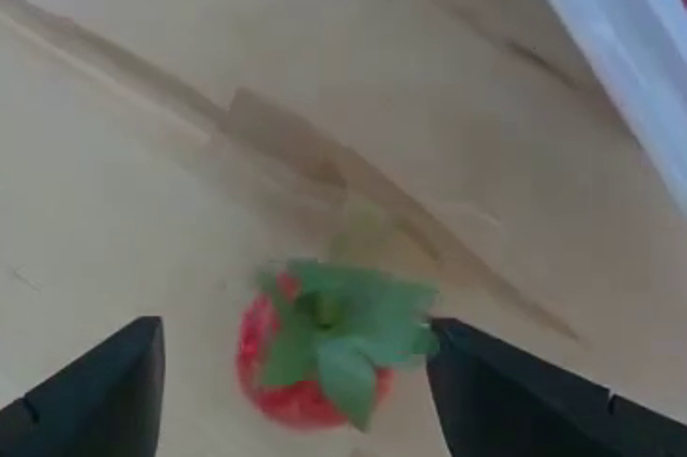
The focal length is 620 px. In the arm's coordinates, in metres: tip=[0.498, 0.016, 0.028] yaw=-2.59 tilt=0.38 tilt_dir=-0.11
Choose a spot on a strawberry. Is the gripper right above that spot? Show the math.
Strawberry: at (318, 351)
Where the gripper would land: (336, 316)
Offset right in the image ≈ -0.003 m
Offset up in the image ≈ -0.006 m
Image right, in the arm's axes = (cos(yaw), sin(yaw)) = (cos(-2.59), sin(-2.59)) = (-0.852, -0.524)
Image up, in the arm's axes = (-sin(yaw), cos(yaw)) = (0.524, -0.852)
Move = offset right × image right + offset up × image up = -0.003 × (-0.852, -0.524) + (-0.006) × (0.524, -0.852) = (-0.001, 0.007) m
Goal = tip + move = (0.498, 0.016) + (-0.001, 0.007) = (0.497, 0.023) m
Distance to move = √((-0.001)² + 0.007²) = 0.007 m
Lined up (within 0.02 m)? 0.007 < 0.02, so yes
